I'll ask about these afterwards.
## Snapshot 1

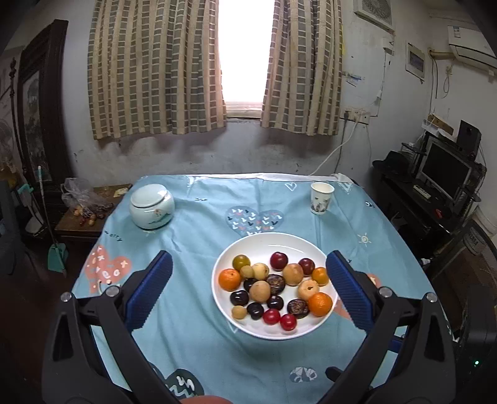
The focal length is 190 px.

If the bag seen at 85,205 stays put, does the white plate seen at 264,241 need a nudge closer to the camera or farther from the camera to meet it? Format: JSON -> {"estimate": "farther"}
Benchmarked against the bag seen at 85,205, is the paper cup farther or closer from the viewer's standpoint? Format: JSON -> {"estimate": "closer"}
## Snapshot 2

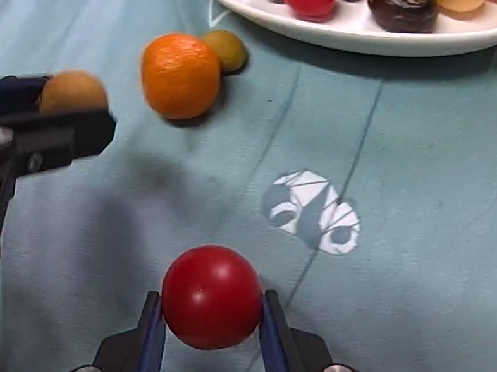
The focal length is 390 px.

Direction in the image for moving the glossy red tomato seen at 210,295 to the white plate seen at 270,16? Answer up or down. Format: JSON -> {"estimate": "up"}
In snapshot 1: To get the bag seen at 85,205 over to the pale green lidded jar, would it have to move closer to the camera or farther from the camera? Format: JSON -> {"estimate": "closer"}
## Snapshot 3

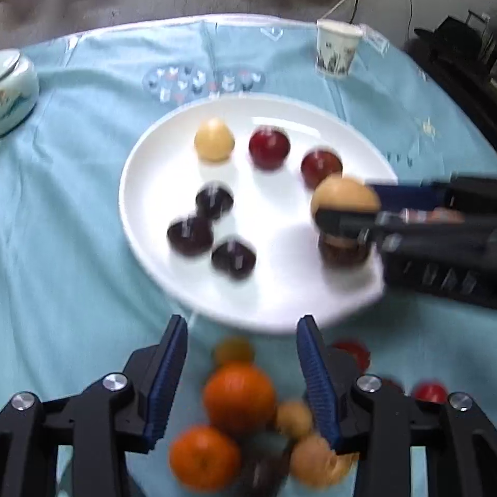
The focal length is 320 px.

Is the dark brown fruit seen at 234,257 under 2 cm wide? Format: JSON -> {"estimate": false}
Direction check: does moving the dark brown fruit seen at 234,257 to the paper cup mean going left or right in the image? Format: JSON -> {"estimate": "right"}
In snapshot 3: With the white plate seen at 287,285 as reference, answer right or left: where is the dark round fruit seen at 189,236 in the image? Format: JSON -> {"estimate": "left"}
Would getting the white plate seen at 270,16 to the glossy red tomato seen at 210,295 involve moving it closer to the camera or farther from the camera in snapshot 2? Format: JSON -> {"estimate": "closer"}
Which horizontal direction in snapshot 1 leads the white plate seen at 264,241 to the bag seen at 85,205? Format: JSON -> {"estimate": "left"}
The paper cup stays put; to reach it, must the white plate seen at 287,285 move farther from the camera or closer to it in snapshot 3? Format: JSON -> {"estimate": "farther"}
